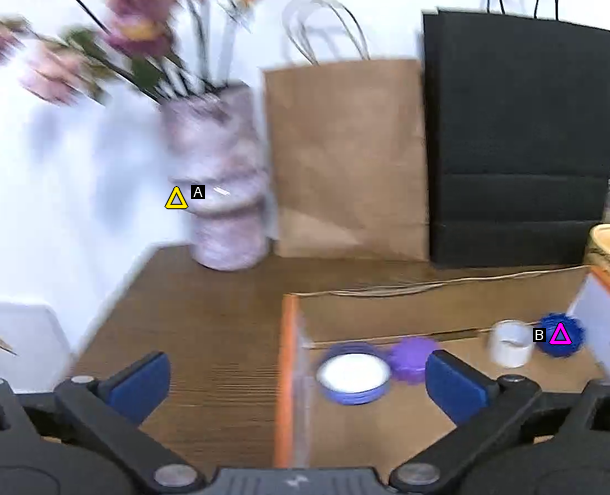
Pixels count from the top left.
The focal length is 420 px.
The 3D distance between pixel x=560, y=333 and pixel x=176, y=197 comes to 488 millimetres.
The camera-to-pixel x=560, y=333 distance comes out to 362 millimetres.
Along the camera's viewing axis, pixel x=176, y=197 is 527 millimetres out.
